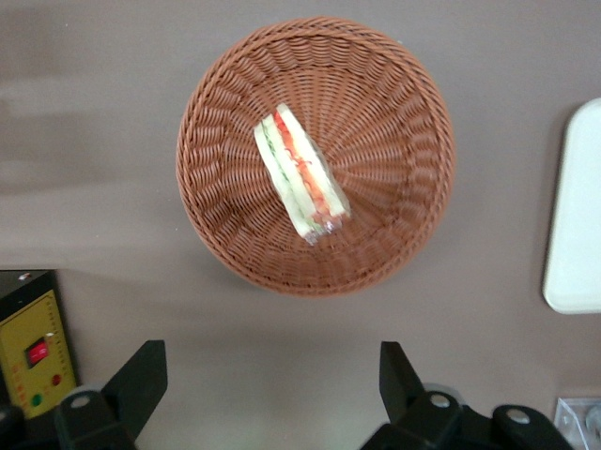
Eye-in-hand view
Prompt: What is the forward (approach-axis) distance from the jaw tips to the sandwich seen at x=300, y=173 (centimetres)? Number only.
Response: 19.4

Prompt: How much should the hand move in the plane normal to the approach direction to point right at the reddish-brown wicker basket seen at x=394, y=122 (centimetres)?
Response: right: 11.7; up: 13.1

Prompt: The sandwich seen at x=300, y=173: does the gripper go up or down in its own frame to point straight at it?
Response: up

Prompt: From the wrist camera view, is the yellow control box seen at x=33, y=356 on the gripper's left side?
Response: Yes.

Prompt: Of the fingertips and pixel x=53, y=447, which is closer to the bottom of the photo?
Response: Pixel x=53, y=447.

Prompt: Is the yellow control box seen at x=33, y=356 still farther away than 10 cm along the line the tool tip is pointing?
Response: Yes.

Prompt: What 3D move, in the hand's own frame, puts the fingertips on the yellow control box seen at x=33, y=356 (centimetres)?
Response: left: 31.3; down: 14.6; forward: 25.7

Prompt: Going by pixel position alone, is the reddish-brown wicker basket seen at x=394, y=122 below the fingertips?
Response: No.

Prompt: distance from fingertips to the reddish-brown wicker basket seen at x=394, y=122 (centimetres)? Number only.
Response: 32.2

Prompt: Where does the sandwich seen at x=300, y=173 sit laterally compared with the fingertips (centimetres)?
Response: right: 1.1

